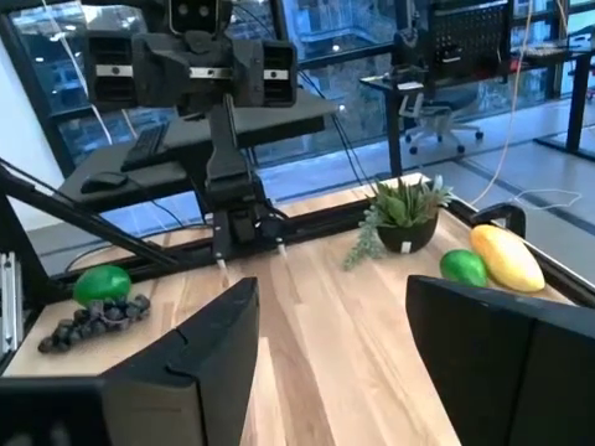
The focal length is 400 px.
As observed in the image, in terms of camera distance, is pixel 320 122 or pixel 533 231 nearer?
pixel 320 122

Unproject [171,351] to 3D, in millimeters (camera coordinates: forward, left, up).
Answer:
(64, 20, -21)

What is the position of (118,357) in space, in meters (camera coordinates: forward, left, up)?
(0.524, 0.235, -0.177)

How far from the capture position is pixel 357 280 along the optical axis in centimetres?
58.7

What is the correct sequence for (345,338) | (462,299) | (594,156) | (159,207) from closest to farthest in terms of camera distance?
(462,299)
(345,338)
(159,207)
(594,156)

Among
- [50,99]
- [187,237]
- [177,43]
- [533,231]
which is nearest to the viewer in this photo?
[177,43]

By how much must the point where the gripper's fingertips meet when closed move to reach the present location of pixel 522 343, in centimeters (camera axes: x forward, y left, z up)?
(-4.7, -2.5, -0.1)

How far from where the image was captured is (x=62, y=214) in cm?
63.0

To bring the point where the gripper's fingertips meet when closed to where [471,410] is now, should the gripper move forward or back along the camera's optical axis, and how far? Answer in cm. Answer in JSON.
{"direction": "back", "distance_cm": 3.4}

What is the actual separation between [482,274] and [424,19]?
2.006 m

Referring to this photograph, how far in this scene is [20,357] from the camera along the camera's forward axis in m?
0.560

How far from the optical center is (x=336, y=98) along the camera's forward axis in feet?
11.682

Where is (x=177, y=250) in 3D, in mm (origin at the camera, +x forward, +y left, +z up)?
(730, 217, -51)

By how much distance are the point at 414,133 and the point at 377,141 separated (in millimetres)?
362

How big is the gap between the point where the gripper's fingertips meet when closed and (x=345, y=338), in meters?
0.398

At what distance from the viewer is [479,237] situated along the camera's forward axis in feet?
1.780

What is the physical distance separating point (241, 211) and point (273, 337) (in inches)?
10.10

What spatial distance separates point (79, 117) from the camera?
341.0cm

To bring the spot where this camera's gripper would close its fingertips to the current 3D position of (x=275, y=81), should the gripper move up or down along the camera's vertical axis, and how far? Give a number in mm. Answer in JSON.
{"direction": "up", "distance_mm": 147}

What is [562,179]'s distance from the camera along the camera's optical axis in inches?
104.63

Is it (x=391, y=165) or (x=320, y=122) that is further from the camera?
(x=391, y=165)

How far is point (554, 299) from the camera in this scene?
1.556 feet

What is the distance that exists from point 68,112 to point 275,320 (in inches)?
141.31

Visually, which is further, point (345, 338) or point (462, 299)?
point (345, 338)

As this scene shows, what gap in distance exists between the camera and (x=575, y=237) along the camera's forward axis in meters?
2.050

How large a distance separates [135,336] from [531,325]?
57.8cm

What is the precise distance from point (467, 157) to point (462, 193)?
0.706 metres
